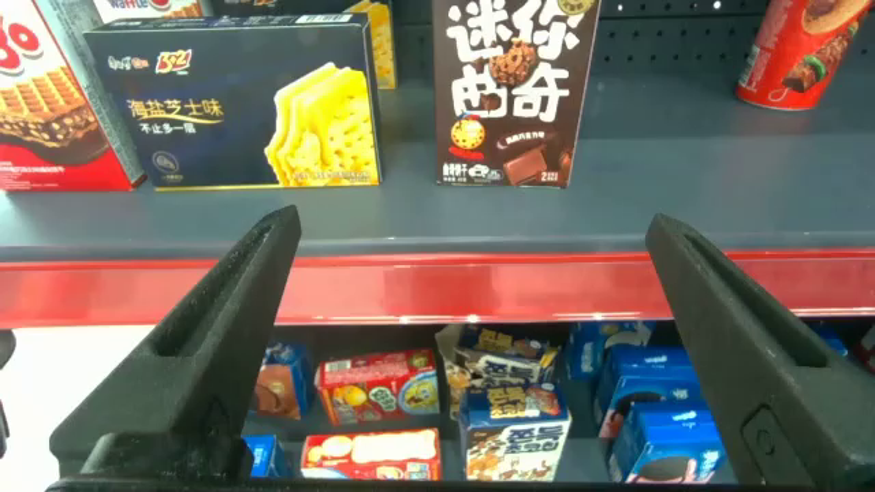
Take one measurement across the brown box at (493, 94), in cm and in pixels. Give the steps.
Physical size ≈ 8.7 cm
Endpoints: (435, 94), (584, 94)
Size in the image = 584 - 435 = 149 px
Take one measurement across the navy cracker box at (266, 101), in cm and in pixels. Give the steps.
Physical size ≈ 15.6 cm
Endpoints: (111, 105), (376, 99)
Size in the image = √((376 - 111)² + (105 - 99)²) = 265 px
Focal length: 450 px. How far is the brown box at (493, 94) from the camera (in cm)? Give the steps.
Depth = focal length · physical size / size in the image = 450 · 8.7 / 149 = 26.3 cm
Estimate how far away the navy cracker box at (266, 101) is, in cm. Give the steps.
Depth = focal length · physical size / size in the image = 450 · 15.6 / 265 = 26.5 cm
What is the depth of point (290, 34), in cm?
24.6
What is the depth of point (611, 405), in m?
0.531
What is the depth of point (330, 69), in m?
0.259
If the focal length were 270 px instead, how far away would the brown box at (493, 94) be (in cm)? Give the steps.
Depth = focal length · physical size / size in the image = 270 · 8.7 / 149 = 15.8 cm
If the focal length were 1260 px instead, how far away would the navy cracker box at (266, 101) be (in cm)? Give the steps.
Depth = focal length · physical size / size in the image = 1260 · 15.6 / 265 = 74.2 cm
